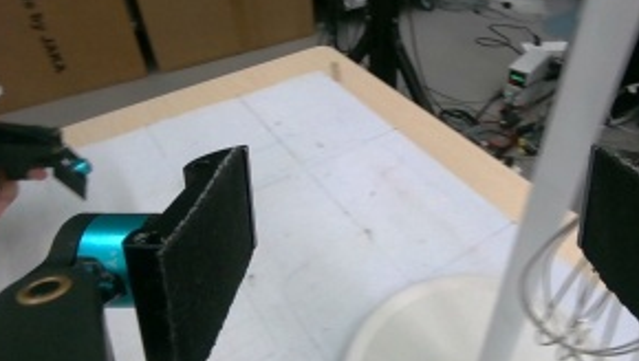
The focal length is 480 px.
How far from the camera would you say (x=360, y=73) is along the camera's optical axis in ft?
2.442

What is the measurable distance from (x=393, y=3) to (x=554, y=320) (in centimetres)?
127.8

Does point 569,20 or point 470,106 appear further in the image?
point 569,20

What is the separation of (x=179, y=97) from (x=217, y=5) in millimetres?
1400

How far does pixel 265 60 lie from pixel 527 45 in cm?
115.0

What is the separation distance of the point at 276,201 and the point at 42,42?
166.5cm

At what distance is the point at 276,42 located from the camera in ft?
7.194

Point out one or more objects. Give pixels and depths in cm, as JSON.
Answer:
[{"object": "pole", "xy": [573, 148], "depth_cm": 17.9}]

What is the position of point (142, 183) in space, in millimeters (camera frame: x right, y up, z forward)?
(-197, -3, 560)

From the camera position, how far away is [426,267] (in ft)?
1.427

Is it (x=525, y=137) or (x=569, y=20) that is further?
(x=569, y=20)

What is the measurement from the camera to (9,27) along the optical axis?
172.2cm

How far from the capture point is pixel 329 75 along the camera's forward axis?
2.438 ft

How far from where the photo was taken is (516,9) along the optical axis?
231.4 centimetres

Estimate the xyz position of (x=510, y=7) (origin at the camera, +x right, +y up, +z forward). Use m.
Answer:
(0.984, 0.893, 2.344)

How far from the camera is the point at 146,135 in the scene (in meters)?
0.631

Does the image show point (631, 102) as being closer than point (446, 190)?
No

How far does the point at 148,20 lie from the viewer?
1.885m
